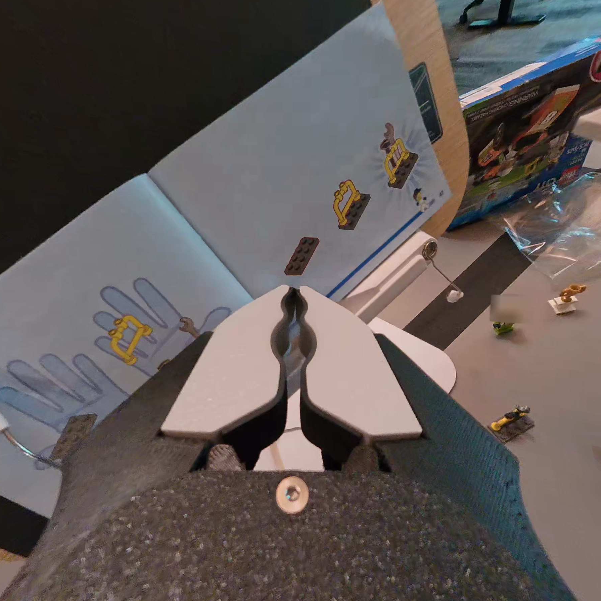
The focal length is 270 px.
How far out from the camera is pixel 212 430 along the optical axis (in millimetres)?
62

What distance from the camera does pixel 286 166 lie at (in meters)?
0.128

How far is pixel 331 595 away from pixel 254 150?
13.8 centimetres

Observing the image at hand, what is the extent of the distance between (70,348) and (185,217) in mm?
69

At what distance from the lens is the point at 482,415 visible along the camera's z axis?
0.247m

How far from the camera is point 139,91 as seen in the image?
100 mm

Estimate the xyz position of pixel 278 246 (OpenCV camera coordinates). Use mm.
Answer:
(-11, -26, 133)

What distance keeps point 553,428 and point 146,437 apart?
0.309 meters

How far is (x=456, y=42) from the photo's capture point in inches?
93.48

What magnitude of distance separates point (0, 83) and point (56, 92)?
0.55 inches

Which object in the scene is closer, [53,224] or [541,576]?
[541,576]

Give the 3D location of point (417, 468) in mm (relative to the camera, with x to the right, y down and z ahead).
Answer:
(25, 36, 57)

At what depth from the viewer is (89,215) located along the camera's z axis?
0.325ft

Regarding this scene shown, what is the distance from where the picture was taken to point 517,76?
0.907ft

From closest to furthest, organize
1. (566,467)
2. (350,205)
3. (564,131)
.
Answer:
(350,205)
(566,467)
(564,131)

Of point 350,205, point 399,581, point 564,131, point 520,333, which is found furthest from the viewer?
point 564,131

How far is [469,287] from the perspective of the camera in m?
0.324

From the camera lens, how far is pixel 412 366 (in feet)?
0.271

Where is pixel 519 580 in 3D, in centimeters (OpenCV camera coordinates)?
(3.3, 4.2, 4.0)

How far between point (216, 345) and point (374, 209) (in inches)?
4.59

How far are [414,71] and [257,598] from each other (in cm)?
21.5

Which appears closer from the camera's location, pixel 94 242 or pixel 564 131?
pixel 94 242
